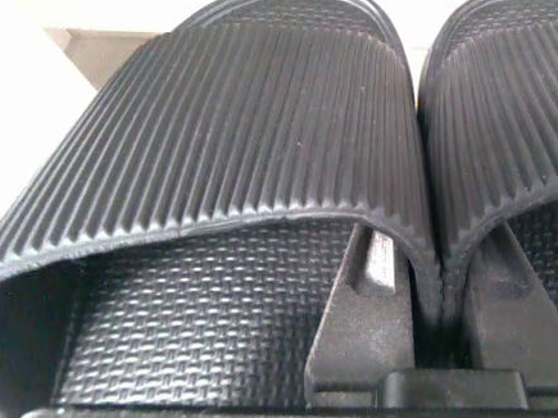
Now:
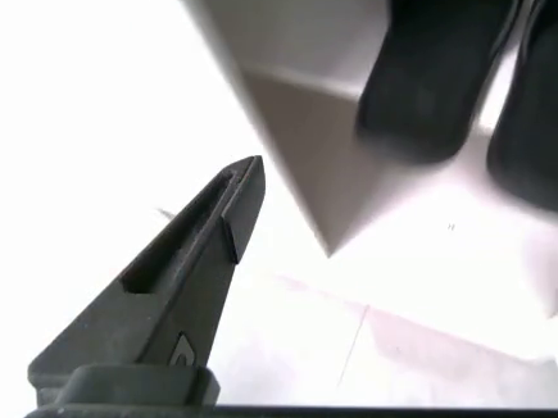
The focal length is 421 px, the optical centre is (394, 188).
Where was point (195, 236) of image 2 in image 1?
on the gripper
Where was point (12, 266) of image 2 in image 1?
out of view
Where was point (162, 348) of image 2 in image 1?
on the gripper
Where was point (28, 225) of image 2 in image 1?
out of view
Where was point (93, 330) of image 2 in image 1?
on the gripper
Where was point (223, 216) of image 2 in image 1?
on the gripper
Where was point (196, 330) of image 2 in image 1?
on the gripper
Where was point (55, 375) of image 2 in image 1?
on the gripper
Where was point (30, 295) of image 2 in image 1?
out of view
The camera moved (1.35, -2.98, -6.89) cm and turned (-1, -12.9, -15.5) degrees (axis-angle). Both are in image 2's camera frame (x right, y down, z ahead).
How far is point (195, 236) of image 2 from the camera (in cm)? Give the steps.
In image 1: it moves with the camera, so can't triangulate
Estimated depth ~ 9.8 cm
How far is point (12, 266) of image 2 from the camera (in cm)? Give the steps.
In image 1: out of view, so can't triangulate
Estimated depth ~ 67.3 cm
